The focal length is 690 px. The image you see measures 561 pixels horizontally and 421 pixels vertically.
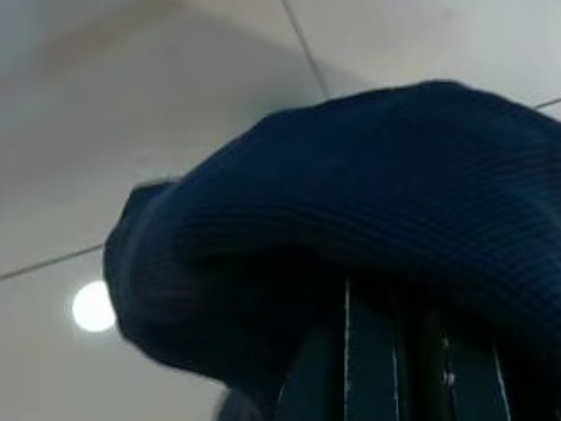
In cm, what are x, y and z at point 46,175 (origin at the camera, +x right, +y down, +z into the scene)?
(-28.3, -4.4, 86.6)

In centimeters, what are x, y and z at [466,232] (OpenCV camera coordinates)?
(2.1, 0.3, 7.7)

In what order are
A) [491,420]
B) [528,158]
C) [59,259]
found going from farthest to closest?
1. [59,259]
2. [528,158]
3. [491,420]

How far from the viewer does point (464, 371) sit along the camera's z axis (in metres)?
0.07

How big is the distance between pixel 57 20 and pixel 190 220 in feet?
3.05

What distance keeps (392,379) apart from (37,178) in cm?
85.1

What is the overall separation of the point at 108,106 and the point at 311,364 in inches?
33.77

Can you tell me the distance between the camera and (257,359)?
0.12 m

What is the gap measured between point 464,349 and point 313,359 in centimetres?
1.7

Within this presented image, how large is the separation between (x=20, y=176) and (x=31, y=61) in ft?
0.54

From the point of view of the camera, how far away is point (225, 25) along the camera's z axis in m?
0.94

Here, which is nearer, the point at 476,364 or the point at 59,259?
the point at 476,364

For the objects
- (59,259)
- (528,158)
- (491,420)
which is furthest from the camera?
(59,259)

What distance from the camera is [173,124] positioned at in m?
0.88

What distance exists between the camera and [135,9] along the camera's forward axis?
0.95 metres

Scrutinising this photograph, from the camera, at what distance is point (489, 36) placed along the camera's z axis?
0.93 m

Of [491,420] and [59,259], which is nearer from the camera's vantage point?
[491,420]

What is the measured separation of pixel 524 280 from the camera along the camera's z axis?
0.07 meters

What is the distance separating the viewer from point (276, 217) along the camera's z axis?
0.09 meters

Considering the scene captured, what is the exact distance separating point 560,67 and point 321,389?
3.094 feet

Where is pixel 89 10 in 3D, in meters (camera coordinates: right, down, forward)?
(-0.258, -0.273, 0.947)

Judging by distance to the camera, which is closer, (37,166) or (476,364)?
(476,364)

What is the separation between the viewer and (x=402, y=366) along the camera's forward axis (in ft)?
0.25
